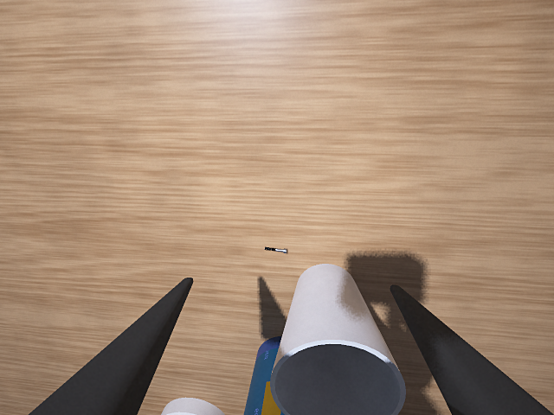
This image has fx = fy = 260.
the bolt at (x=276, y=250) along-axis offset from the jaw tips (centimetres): 9
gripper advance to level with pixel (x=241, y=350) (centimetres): 8
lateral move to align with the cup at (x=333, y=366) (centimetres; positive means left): -4
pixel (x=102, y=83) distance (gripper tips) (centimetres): 22
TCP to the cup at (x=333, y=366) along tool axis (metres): 0.02
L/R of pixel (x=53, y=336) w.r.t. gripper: left
